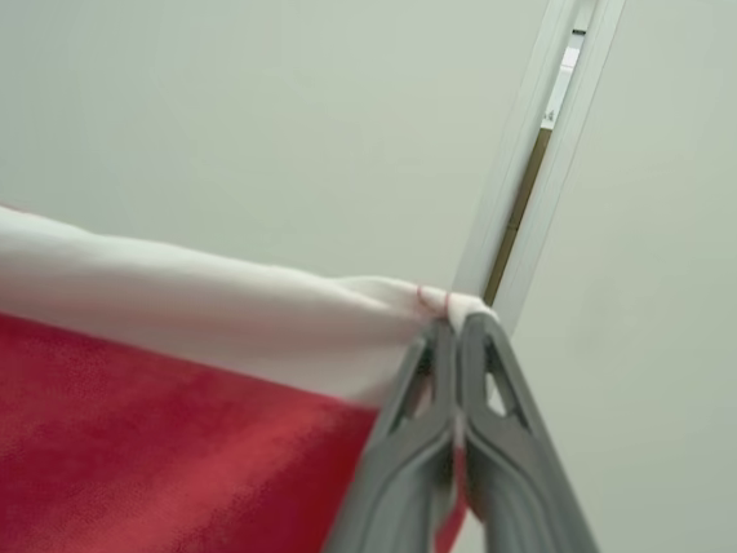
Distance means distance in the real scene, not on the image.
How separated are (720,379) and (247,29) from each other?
2.205 feet

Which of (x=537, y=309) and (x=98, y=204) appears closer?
(x=537, y=309)

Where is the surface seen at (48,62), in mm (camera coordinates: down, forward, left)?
(-287, 903, 427)

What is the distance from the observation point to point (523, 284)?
669mm

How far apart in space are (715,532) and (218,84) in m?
0.742

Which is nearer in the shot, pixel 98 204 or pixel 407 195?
pixel 407 195

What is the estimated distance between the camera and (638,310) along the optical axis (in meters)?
0.630

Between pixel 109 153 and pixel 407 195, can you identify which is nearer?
pixel 407 195

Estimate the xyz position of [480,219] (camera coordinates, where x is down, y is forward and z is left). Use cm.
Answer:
(-6.2, 68.1, -12.3)

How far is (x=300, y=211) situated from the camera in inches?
29.66

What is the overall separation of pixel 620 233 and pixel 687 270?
0.077 meters

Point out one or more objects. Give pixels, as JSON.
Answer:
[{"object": "white band", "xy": [127, 293]}]

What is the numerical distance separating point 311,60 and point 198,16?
6.83 inches

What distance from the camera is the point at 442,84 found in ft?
2.342

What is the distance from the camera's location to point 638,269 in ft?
2.082

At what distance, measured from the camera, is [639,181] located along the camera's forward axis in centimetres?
64.4

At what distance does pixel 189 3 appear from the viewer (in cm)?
83.6

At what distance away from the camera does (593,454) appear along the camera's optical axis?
62.5 centimetres
